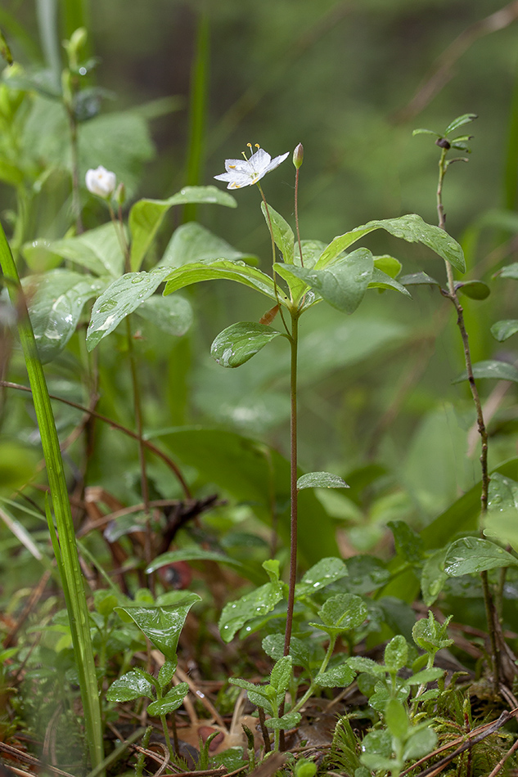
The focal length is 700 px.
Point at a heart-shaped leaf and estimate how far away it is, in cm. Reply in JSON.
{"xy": [162, 623], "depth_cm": 20.0}
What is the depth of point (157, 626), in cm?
19.9
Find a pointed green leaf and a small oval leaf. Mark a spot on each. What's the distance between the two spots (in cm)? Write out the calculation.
Pointed green leaf: at (403, 231), depth ≈ 18.2 cm
Small oval leaf: at (129, 688), depth ≈ 19.8 cm
Difference across the image ≈ 14.5 cm
Depth difference = 19.8 - 18.2 = 1.6 cm
Distance = sqrt(difference across the image^2 + depth difference^2) = sqrt(14.5^2 + 1.6^2) = 14.6 cm
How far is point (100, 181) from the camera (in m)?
0.259
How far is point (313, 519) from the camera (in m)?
0.286
